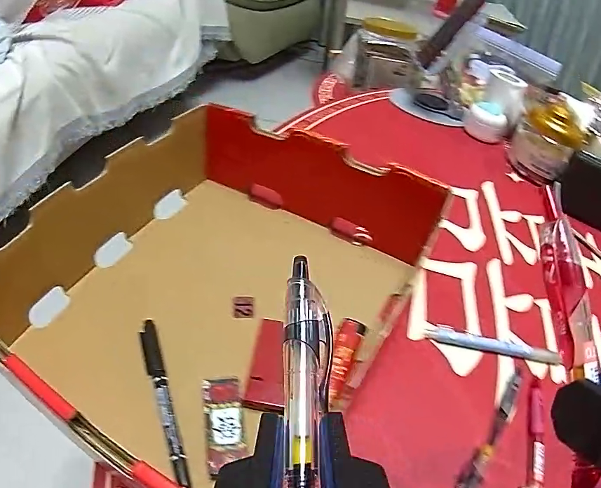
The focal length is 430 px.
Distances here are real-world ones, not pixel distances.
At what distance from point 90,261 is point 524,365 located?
0.38m

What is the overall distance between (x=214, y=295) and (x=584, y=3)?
8.615 feet

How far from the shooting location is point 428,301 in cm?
35.4

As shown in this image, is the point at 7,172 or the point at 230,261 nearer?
the point at 230,261

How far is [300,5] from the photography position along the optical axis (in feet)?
6.44

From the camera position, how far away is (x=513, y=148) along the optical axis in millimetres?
565

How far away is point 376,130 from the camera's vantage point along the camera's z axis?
590mm

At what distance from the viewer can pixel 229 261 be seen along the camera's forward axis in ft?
1.19

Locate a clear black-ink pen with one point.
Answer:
(304, 402)

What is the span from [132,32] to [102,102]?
25.0cm

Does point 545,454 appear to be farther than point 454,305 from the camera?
No

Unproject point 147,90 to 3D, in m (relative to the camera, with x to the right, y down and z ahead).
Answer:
(-0.451, -0.476, 1.188)

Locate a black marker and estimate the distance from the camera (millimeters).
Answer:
(164,402), 252 millimeters

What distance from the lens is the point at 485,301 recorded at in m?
0.36

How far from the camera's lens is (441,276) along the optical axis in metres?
0.38

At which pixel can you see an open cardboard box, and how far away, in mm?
(99, 219), 330 mm

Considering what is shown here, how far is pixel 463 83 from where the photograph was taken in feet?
2.32

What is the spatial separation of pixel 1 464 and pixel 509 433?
785 mm

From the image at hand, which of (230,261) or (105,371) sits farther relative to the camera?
(230,261)

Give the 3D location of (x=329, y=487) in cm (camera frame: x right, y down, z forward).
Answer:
(0.6, 5.1, 8.0)
